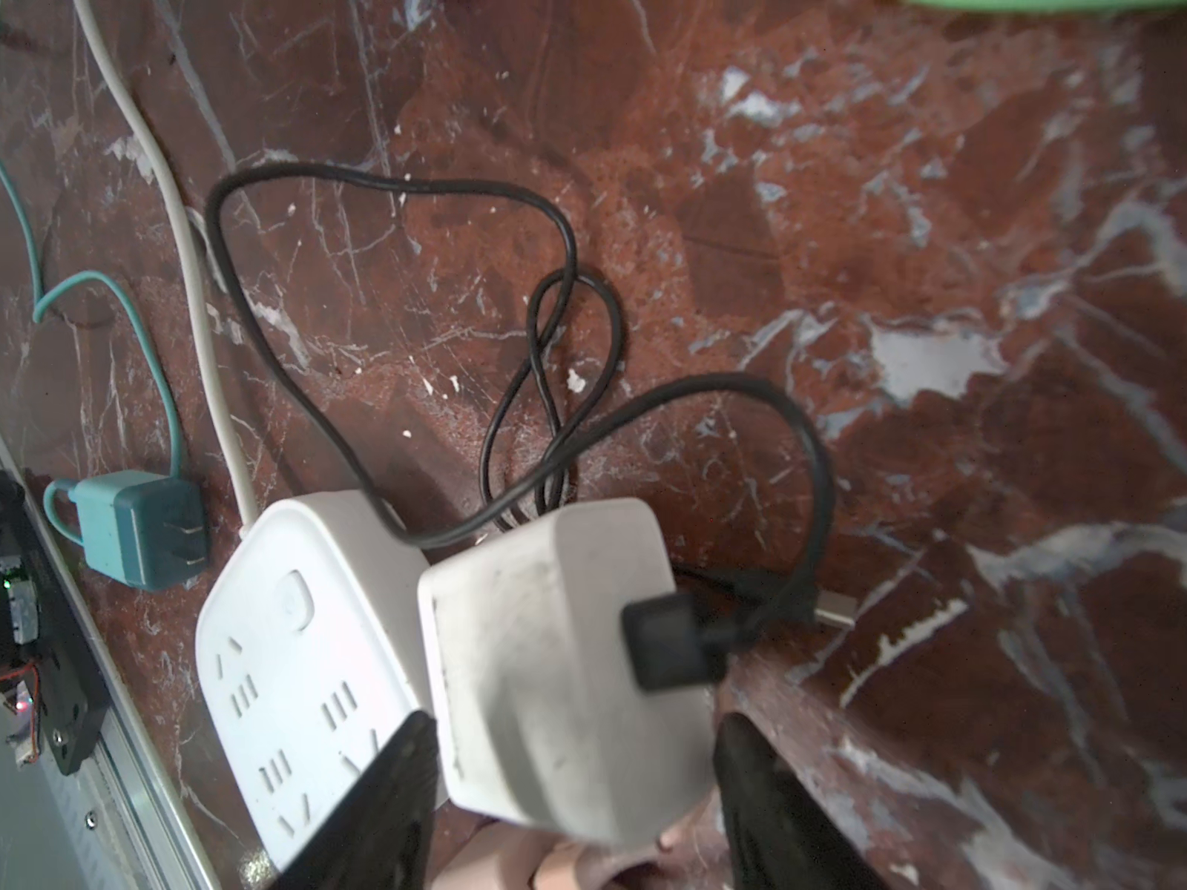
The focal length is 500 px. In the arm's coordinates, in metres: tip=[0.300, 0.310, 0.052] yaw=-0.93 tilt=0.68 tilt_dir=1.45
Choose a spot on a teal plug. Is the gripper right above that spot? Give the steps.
Teal plug: at (140, 511)
Spot straight below the gripper: (564, 734)
Gap right in the picture: about -0.206 m
Gap up in the picture: about 0.024 m
Picture right, in the arm's axes = (cos(yaw), sin(yaw)) = (cos(-0.93), sin(-0.93)) = (0.598, -0.802)
Picture up, in the arm's axes = (-sin(yaw), cos(yaw)) = (0.802, 0.598)
Move = gap right * picture right + gap up * picture up = -0.206 * (0.598, -0.802) + 0.024 * (0.802, 0.598) = (-0.104, 0.180) m
Target = tip + move = (0.300, 0.310) + (-0.104, 0.180) = (0.196, 0.490) m
Length of the move = sqrt((-0.104)^2 + 0.180^2) = 0.208 m
Lined up (within 0.02 m)? 0.208 >= 0.02, so no
